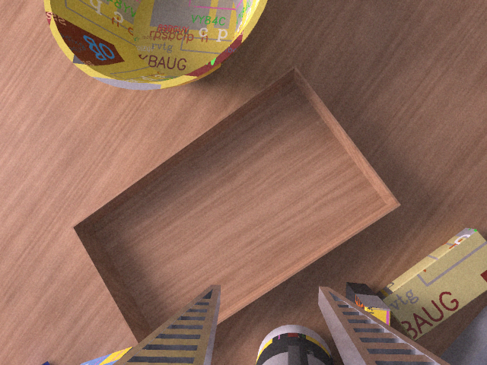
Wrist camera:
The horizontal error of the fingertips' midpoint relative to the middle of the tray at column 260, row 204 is 4.8 cm.
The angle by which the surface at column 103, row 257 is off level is 90°.
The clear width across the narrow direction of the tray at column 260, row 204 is 12.3 cm.
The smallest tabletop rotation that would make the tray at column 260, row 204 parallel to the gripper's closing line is 35°.
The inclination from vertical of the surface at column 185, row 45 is 90°.
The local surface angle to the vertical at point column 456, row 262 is 90°.
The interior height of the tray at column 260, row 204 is 2.3 cm.
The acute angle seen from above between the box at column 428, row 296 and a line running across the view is 38°.
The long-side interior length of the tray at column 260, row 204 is 21.5 cm.
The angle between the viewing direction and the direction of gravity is 9°.
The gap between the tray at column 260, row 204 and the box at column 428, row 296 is 4.6 cm.
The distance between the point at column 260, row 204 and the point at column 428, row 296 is 13.6 cm.
